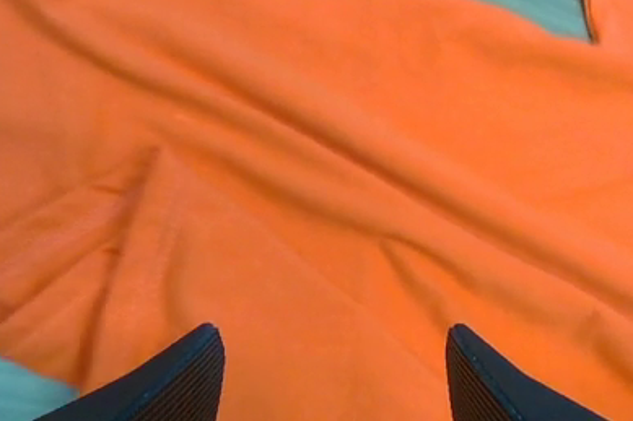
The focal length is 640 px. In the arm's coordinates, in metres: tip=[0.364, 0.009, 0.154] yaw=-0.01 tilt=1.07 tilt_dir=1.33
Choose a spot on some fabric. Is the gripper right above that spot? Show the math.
Fabric: pixel (178, 114)
Where the gripper would land: (214, 338)
Error right in the picture ≈ -0.020 m
Error up in the picture ≈ 0.102 m
Picture right, in the arm's axes = (cos(yaw), sin(yaw)) = (cos(-0.01), sin(-0.01)) = (1.000, -0.010)
Picture up, in the arm's axes = (-sin(yaw), cos(yaw)) = (0.010, 1.000)
Move = error right * picture right + error up * picture up = -0.020 * (1.000, -0.010) + 0.102 * (0.010, 1.000) = (-0.019, 0.102) m
New position = tip + move = (0.364, 0.009) + (-0.019, 0.102) = (0.345, 0.111) m
Length of the move = sqrt((-0.019)^2 + 0.102^2) = 0.104 m
Lined up (within 0.02 m)? 0.104 >= 0.02, so no
